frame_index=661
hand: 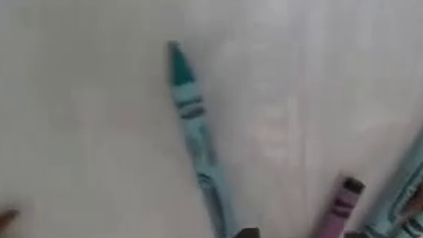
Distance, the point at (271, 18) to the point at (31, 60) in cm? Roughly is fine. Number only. 8
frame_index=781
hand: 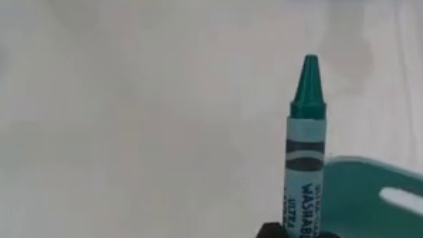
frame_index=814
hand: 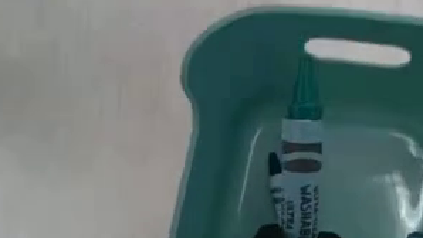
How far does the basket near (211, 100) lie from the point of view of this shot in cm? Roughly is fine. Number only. 16
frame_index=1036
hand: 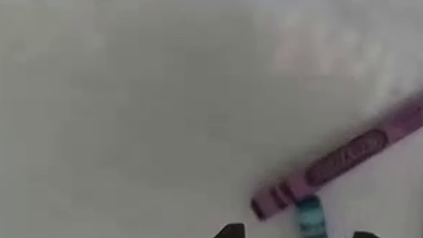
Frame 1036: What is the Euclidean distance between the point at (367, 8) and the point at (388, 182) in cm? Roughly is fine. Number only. 6
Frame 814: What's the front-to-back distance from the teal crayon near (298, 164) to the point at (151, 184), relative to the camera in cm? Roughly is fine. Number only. 10
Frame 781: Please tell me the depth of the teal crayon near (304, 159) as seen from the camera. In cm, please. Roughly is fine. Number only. 10
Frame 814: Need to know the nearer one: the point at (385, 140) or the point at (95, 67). point at (385, 140)
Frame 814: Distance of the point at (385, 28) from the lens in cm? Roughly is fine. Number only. 14
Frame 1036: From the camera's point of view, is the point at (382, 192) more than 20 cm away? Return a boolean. False
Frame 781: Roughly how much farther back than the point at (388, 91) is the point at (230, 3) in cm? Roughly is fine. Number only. 5
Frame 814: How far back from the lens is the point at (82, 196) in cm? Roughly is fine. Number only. 21
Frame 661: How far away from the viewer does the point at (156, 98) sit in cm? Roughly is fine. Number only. 16
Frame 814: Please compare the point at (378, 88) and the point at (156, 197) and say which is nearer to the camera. point at (378, 88)
